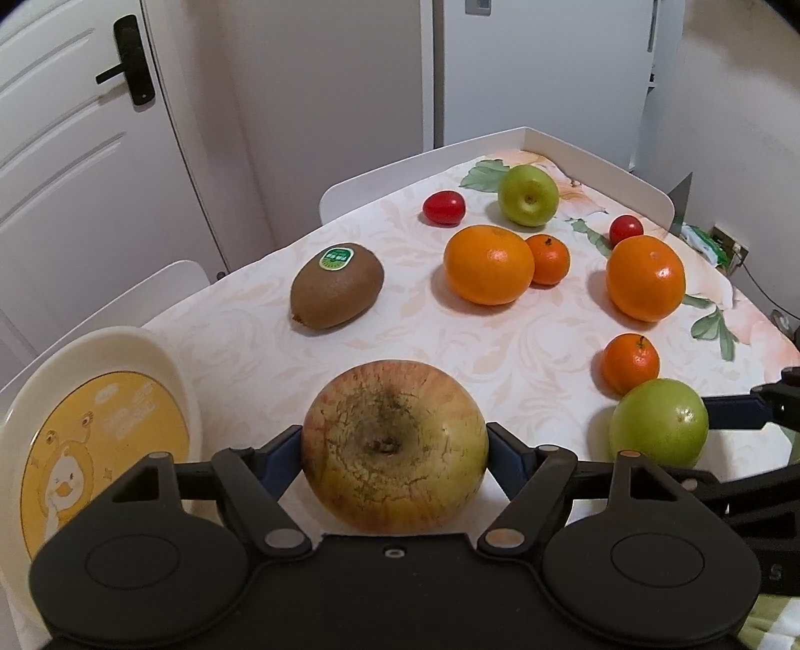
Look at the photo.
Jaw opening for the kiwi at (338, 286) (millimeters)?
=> 60
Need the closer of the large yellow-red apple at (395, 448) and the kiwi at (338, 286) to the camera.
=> large yellow-red apple
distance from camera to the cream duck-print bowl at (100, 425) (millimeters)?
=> 172
